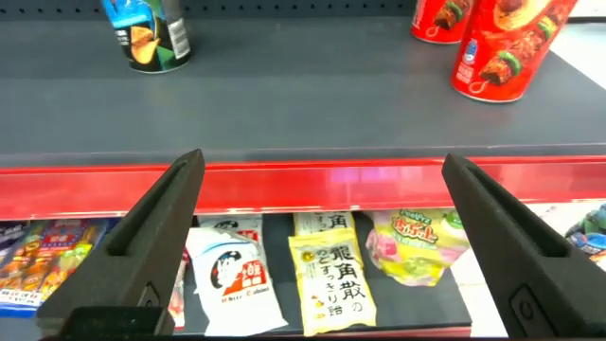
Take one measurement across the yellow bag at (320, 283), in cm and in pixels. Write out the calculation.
True span: about 12.0 cm
Edges: (297, 287), (362, 276)
Span in the image = sqrt((362 - 297)^2 + (287 - 276)^2) = 66 px
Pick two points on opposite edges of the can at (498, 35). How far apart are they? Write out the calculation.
True span: about 6.6 cm
Edges: (470, 20), (541, 59)
Span in the image = sqrt((541 - 470)^2 + (59 - 20)^2) = 81 px
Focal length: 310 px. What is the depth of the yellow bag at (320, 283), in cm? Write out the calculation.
Distance = focal length * true span / span in the image = 310 * 12.0 / 66 = 56.4 cm
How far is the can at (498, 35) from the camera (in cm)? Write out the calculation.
Distance = focal length * true span / span in the image = 310 * 6.6 / 81 = 25.3 cm
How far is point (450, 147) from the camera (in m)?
0.23
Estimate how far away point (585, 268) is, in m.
0.08
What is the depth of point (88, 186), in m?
0.22
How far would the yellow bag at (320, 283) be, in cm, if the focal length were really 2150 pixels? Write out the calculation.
Distance = focal length * true span / span in the image = 2150 * 12.0 / 66 = 390.9 cm
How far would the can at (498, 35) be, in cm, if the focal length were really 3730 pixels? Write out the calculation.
Distance = focal length * true span / span in the image = 3730 * 6.6 / 81 = 303.9 cm
